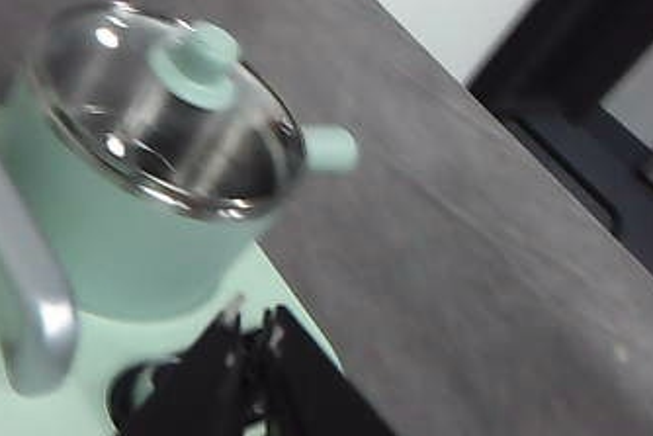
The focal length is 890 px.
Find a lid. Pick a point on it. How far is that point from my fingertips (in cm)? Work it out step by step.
Where the fingertips would meet: at (260, 337), depth ≈ 12.3 cm
Lid: at (149, 92), depth ≈ 46.7 cm
Ahead = object depth - fingertip depth = 46.7 - 12.3 = 34.4 cm
Right of the fingertips ≈ -5.6 cm
Down from the fingertips ≈ -4.6 cm
Distance = √(ahead² + right² + down²) = √(34.4² + (-5.6)² + (-4.6)²) = 35.2 cm
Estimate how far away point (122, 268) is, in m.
0.432
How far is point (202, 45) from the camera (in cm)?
44.2
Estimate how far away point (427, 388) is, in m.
0.630
